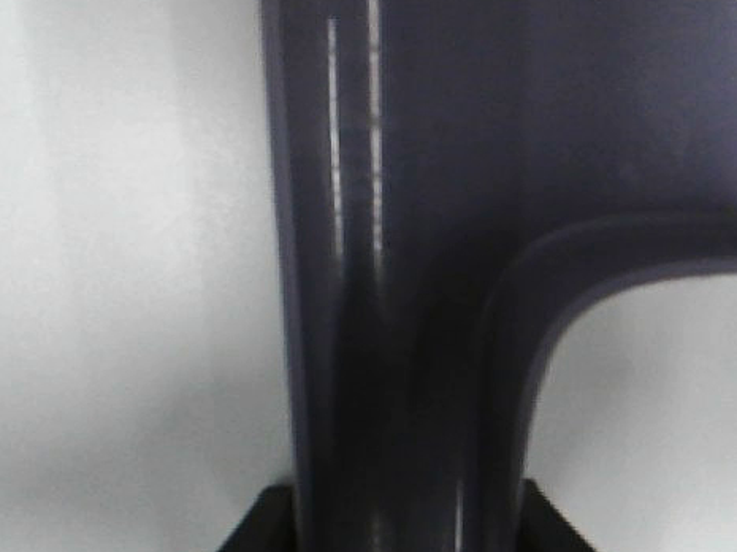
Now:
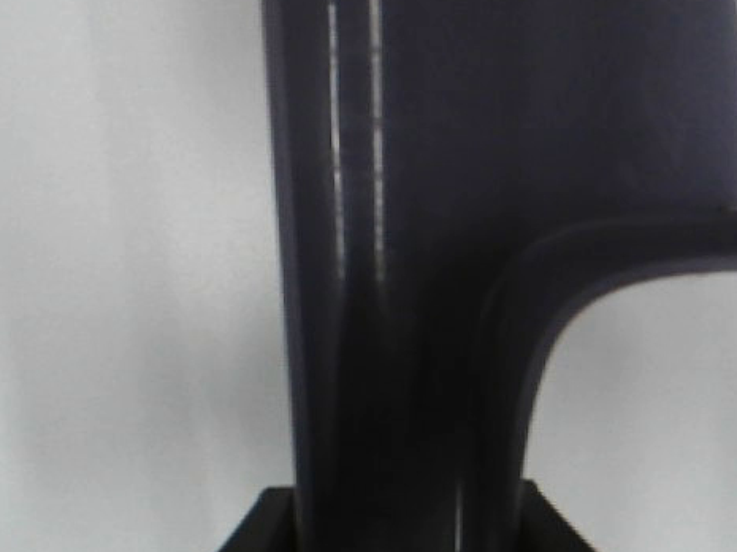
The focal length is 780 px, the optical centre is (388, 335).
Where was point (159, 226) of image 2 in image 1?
[25, 168]
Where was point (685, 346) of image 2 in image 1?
out of view
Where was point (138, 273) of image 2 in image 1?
[0, 235]
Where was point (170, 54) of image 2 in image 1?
out of view
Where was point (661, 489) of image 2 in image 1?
[701, 516]
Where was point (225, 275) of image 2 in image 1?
[125, 239]
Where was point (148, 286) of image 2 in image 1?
[15, 253]
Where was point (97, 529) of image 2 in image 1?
out of view
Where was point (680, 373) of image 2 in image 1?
out of view
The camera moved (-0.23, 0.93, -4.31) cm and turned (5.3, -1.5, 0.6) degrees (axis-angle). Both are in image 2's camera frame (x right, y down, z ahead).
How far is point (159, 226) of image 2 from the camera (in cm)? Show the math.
In image 1: (25, 168)
Lens distortion: small
Without the rotation = (25, 168) rotated by (-5.3, 1.5, -0.6) degrees = (53, 247)
Parallax in x = 53 - 159 = -106 px
Pixels from centre = 53 - 388 = -335 px
Depth = (focal length * move right - pixels from centre * move ahead) / parallax = (780 * (-0.23) - (-335) * (-4.31)) / (-106) = (-179.4 - 1443.85) / (-106) = -1623.25 / (-106) = 15.3 cm
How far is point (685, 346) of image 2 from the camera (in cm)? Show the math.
In image 1: out of view, so can't triangulate
Depth by eye ≈ 16.8 cm
